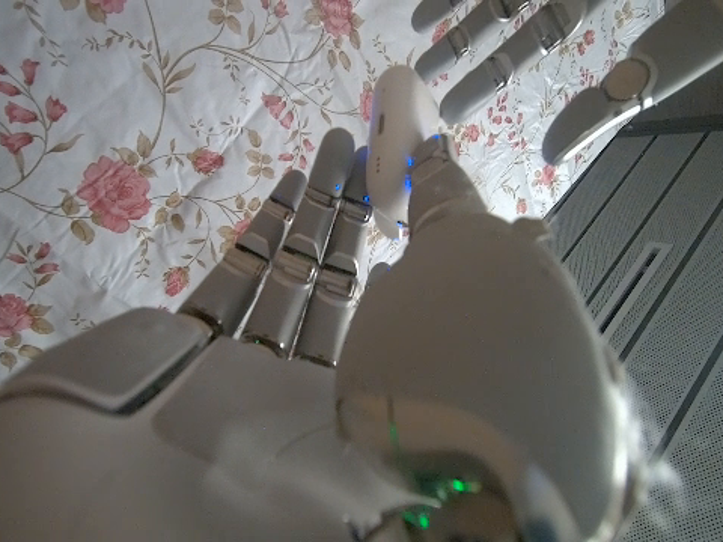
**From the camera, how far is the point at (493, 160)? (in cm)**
76.0

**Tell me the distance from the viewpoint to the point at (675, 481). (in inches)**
36.6

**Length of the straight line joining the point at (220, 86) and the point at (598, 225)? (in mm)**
1757

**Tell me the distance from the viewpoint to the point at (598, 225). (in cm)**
163.8

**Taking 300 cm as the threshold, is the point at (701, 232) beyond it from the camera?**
no

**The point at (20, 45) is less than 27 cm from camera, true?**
no

